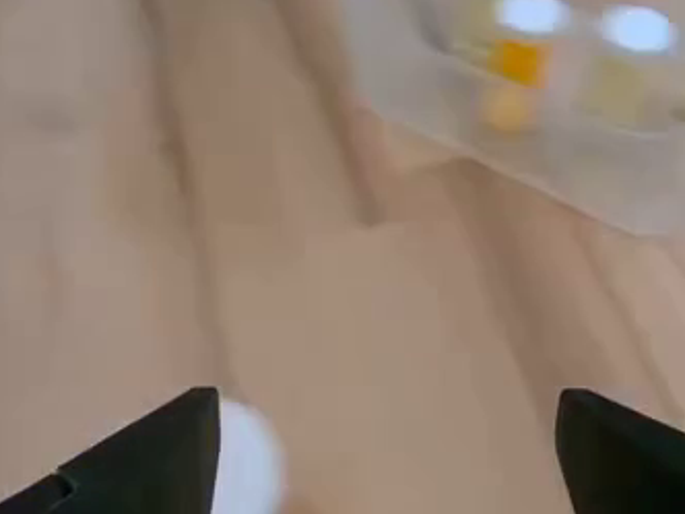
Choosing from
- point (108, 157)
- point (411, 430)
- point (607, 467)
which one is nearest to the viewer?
point (607, 467)

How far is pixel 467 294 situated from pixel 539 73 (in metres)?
0.10

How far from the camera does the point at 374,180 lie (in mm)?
323

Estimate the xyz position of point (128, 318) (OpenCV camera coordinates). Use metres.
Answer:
(-0.094, 0.027, 0.291)

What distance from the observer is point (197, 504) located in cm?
9.0

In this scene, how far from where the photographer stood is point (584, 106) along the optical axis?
0.30 meters

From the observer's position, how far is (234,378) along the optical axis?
27.3 cm

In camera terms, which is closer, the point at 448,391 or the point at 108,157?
the point at 448,391

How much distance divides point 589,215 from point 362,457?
0.15m

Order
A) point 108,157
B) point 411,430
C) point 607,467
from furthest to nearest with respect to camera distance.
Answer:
point 108,157 → point 411,430 → point 607,467

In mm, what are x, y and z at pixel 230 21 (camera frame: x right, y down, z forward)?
(-64, -134, 391)

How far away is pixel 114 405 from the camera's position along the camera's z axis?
27.0 centimetres

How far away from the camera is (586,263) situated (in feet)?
0.96

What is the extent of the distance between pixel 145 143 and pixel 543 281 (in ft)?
0.68

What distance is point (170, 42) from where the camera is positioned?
0.39m

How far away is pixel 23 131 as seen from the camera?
357mm

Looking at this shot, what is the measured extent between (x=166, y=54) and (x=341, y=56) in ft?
0.33

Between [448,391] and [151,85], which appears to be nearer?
[448,391]

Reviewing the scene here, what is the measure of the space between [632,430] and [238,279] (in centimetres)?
23.0

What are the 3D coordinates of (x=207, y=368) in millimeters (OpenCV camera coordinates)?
(-56, 47, 276)

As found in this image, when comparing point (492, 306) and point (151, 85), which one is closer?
point (492, 306)

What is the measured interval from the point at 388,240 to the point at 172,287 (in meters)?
0.10

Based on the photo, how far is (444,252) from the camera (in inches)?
11.81
